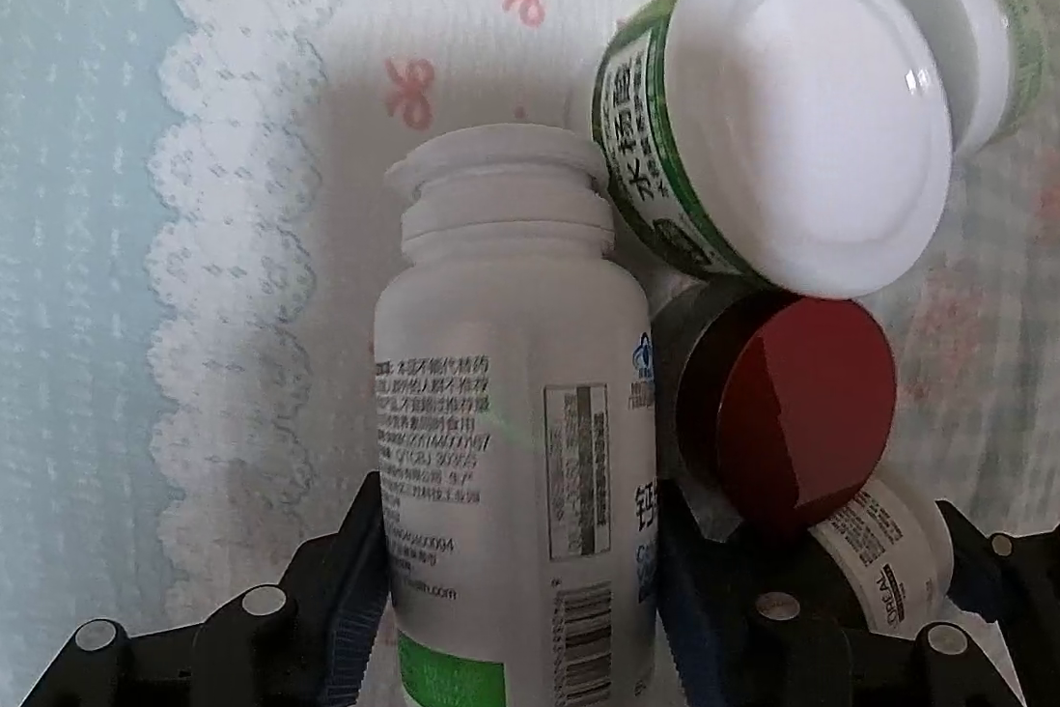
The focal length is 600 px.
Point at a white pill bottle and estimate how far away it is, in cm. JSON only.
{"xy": [515, 456], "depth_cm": 8.7}
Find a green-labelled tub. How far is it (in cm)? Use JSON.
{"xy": [774, 127], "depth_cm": 8.1}
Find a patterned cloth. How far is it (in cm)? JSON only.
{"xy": [70, 155], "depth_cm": 9.2}
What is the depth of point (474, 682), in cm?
8.6
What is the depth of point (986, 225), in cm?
16.0
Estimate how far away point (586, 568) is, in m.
0.088
